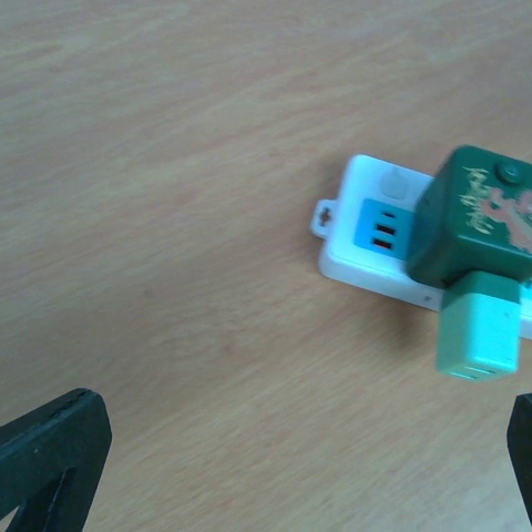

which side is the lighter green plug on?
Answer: Right.
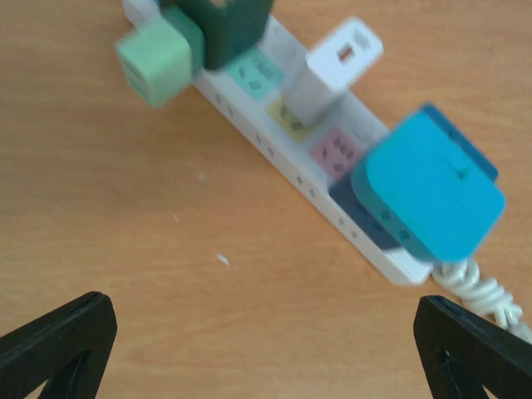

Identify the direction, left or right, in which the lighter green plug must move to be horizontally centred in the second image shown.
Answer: Right.
